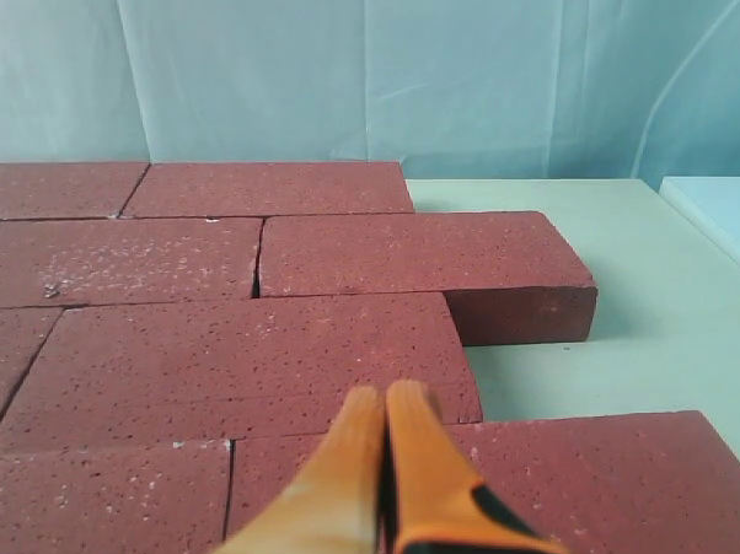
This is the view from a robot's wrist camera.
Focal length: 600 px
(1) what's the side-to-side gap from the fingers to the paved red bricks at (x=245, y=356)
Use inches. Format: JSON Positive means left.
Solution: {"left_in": 3.1}
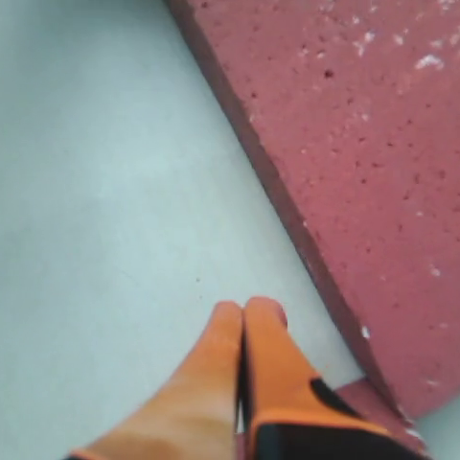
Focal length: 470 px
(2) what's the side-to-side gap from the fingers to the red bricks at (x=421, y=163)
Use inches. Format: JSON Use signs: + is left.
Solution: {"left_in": -1.9}
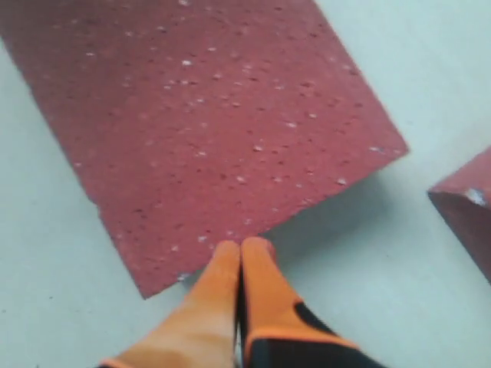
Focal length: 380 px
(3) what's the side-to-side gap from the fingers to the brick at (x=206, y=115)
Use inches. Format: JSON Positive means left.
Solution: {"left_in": 0.6}
